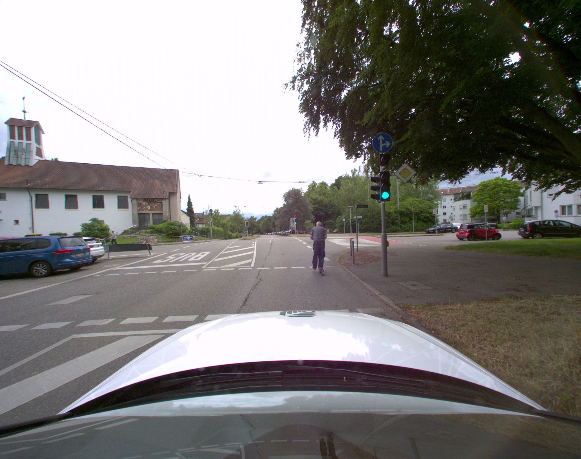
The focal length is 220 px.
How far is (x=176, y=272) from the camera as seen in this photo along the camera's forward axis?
27.2 feet

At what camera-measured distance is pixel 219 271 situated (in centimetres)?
826

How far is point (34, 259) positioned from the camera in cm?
842

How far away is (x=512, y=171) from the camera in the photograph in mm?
13703

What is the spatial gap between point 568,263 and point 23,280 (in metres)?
18.3

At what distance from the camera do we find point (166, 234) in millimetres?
31188

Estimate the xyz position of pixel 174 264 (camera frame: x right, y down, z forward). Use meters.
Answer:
(-5.70, 1.69, 10.29)

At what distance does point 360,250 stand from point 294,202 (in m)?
33.4

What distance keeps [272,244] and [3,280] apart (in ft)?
48.3

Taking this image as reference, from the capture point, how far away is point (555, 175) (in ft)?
35.5

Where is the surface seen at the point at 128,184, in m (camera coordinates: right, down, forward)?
(-29.31, -7.70, 38.40)

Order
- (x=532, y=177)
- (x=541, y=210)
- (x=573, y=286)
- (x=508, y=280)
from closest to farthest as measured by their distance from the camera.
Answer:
1. (x=573, y=286)
2. (x=508, y=280)
3. (x=532, y=177)
4. (x=541, y=210)

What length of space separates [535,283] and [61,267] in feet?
49.6

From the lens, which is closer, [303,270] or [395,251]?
[303,270]

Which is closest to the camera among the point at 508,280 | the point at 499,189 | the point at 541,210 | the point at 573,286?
the point at 573,286

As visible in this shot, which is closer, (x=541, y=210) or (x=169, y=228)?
(x=169, y=228)

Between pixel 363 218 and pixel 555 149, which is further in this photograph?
pixel 363 218

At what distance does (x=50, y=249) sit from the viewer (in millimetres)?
8601

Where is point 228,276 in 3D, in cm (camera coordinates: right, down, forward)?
(-214, 155, 701)

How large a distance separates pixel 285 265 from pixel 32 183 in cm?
4636

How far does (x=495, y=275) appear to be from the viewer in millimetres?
5714

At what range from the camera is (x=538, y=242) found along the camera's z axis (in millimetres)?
12028

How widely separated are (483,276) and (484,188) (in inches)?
2288
